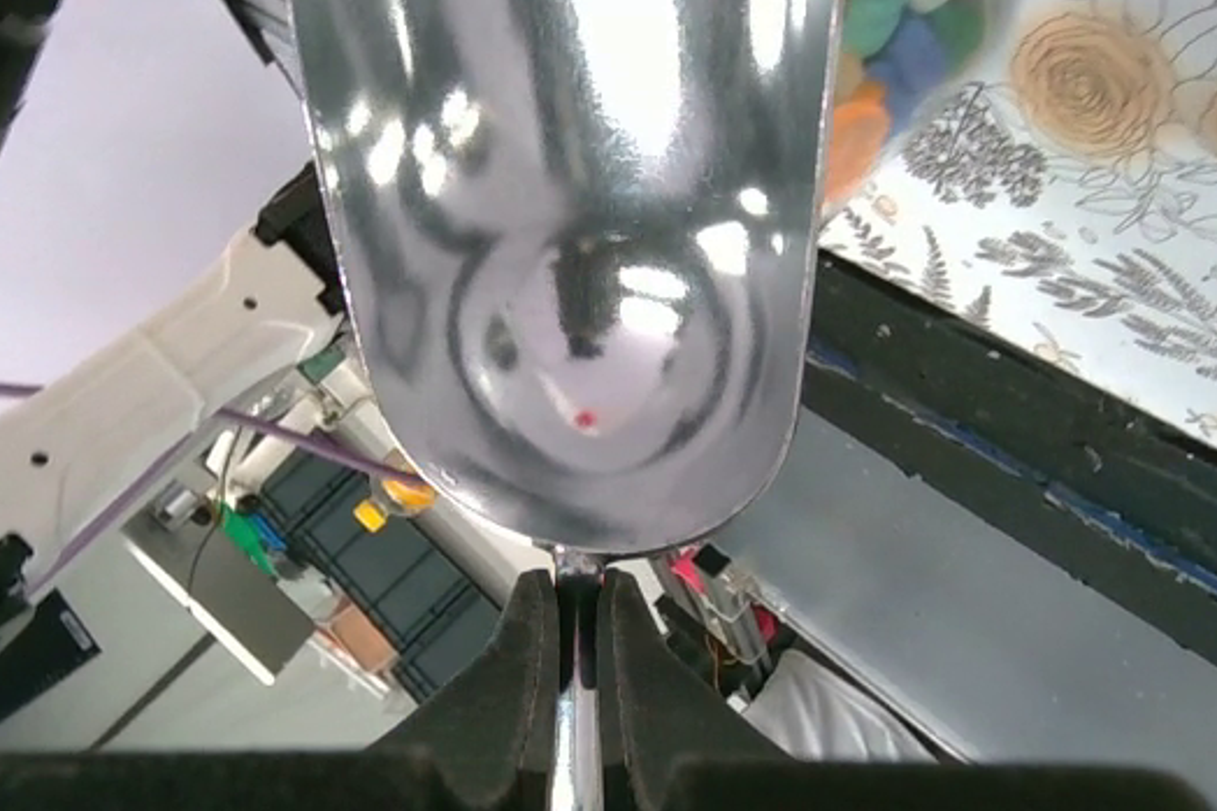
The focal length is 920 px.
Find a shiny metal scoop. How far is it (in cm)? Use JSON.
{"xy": [570, 101], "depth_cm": 9.6}
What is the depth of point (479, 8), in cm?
9.1
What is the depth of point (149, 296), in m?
0.776
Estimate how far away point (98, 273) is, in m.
0.735
